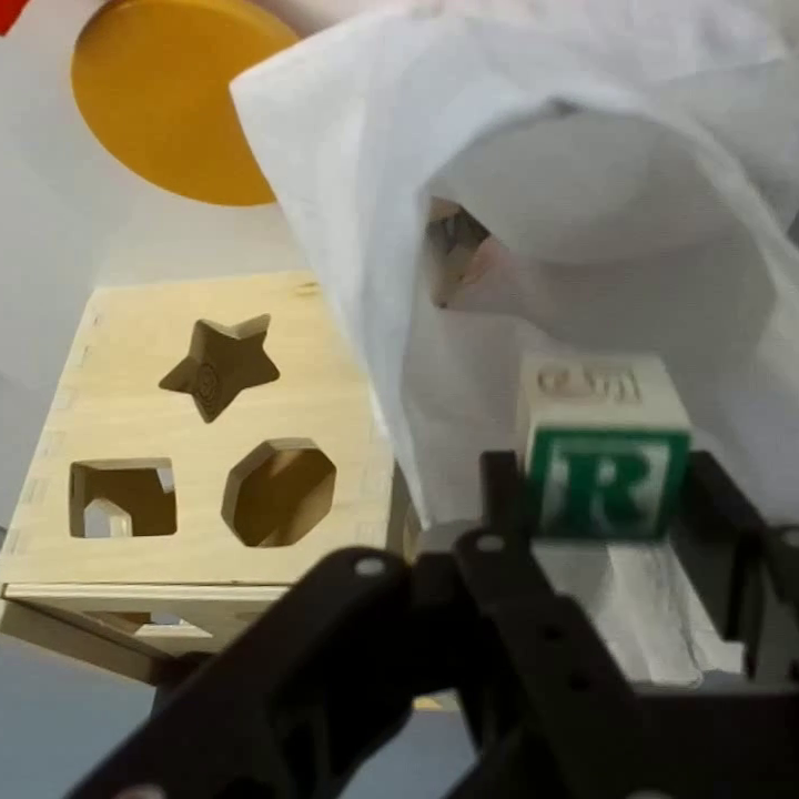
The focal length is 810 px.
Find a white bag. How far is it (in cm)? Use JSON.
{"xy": [528, 109], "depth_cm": 10.2}
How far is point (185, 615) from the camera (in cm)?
27.6
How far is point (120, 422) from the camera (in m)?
0.297
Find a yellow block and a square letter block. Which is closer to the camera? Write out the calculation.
Yellow block: pixel (163, 51), depth ≈ 20.6 cm
Square letter block: pixel (603, 417), depth ≈ 14.9 cm
Depths: 14.9 < 20.6
Answer: square letter block
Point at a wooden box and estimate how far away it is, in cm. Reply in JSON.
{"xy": [212, 464], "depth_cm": 28.0}
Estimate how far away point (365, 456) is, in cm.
26.6
